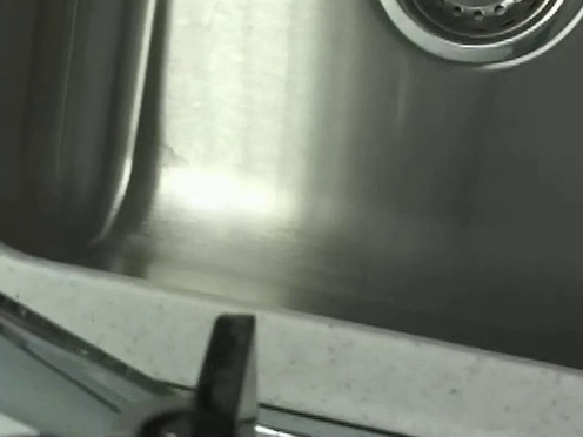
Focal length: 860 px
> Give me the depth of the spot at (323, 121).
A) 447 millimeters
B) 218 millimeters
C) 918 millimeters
A)
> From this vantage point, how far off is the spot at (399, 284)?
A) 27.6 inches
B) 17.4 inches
B)
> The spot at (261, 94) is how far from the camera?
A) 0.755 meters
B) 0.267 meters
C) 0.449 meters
C)
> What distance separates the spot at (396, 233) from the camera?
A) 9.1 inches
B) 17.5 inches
B)
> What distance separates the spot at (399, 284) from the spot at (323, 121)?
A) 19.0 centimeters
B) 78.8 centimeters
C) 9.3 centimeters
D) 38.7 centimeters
C)
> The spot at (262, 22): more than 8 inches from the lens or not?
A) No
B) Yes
B)
